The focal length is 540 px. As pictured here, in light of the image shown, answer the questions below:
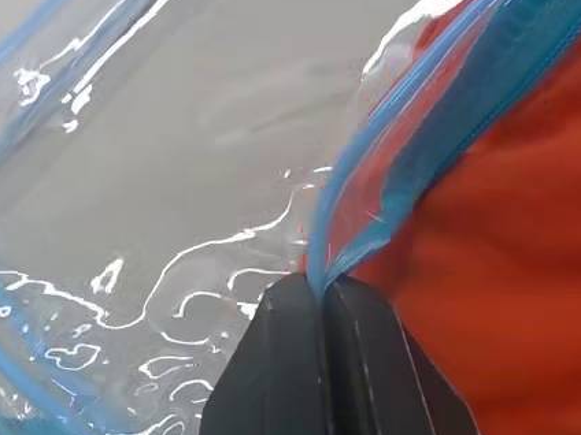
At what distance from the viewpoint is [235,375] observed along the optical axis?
67 mm

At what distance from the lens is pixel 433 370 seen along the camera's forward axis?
0.069m

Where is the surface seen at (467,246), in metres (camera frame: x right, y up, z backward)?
(0.033, -0.006, -0.102)

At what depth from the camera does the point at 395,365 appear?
0.222 ft

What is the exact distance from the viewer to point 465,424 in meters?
0.062

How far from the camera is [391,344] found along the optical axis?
71mm

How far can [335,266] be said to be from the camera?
9.1 centimetres

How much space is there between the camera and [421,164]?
0.343 feet

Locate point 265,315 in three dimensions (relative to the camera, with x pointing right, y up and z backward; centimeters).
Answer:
(-0.4, -1.4, -7.6)

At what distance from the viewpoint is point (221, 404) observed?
0.064m

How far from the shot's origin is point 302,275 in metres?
0.091
